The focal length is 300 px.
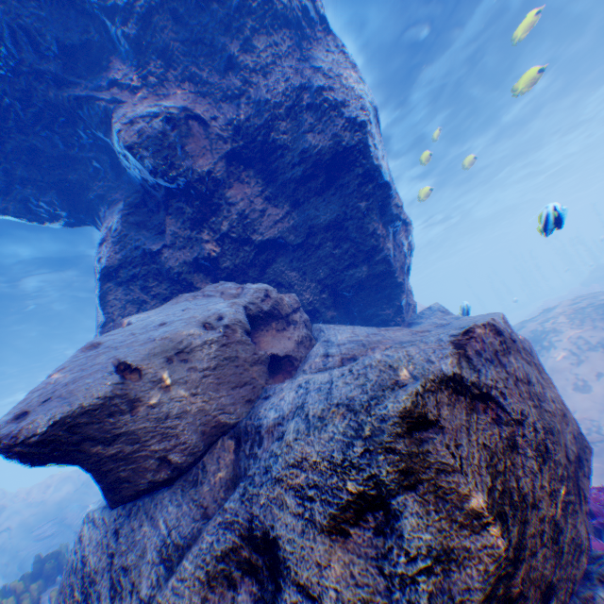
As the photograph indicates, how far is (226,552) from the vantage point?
1962 mm

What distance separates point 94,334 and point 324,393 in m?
26.1

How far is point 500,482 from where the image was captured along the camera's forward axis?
5.84 feet

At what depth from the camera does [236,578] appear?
184 cm

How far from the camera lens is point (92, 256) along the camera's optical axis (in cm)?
1454

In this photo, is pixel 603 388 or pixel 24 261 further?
pixel 24 261

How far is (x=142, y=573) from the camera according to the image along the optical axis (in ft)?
6.79

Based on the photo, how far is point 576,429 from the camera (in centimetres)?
311

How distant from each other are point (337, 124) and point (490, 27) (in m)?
12.5

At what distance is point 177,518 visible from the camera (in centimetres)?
239

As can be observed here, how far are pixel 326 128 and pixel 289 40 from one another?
173 centimetres

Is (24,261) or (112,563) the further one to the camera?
(24,261)

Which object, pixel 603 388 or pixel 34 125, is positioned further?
pixel 603 388

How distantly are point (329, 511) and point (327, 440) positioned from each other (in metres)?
0.39

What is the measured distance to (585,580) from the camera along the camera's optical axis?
220 centimetres

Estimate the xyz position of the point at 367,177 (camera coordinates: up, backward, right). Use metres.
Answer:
(2.23, -5.44, 1.18)

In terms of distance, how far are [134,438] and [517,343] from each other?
3945 mm

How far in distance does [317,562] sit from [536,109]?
88.8ft

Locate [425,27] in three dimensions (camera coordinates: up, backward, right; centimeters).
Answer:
(972, -1070, 436)

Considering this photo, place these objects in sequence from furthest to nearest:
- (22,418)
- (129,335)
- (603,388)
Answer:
(603,388)
(129,335)
(22,418)

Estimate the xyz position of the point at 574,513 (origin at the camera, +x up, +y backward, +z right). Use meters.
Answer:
(-1.50, -2.14, 1.93)

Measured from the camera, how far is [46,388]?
8.54ft

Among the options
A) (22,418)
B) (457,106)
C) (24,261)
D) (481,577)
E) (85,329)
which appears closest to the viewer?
(481,577)
